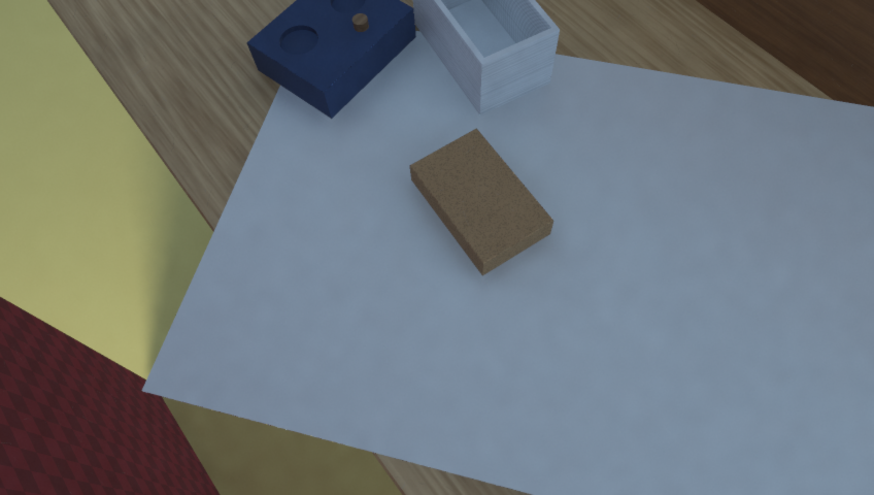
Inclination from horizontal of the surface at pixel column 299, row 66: 0 deg
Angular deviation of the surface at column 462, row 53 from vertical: 0 deg
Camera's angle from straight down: 26 deg
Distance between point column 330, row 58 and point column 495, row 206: 21.1 cm
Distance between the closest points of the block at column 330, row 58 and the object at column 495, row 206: 10.4 cm
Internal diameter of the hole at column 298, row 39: 3.7 cm
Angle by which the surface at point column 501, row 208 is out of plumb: 90 deg
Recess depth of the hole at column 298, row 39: 0.6 cm
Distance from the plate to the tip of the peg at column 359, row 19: 0.9 cm
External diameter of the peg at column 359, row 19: 1.4 cm
